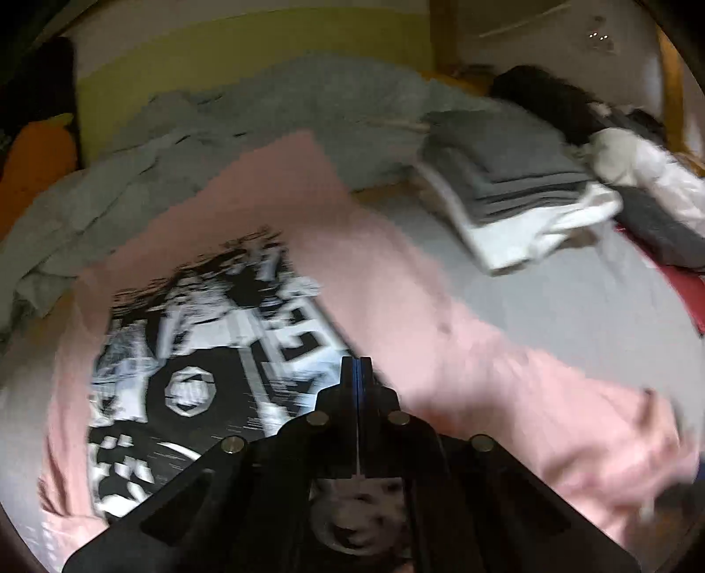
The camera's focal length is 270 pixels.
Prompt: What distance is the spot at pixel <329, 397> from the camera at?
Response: roughly 0.091 metres

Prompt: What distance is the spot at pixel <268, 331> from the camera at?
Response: roughly 0.199 metres

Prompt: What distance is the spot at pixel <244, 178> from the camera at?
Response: roughly 0.342 metres

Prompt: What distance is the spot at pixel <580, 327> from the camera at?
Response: roughly 0.162 metres

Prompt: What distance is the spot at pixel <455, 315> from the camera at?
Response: roughly 0.170 metres

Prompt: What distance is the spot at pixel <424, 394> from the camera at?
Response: roughly 0.142 metres

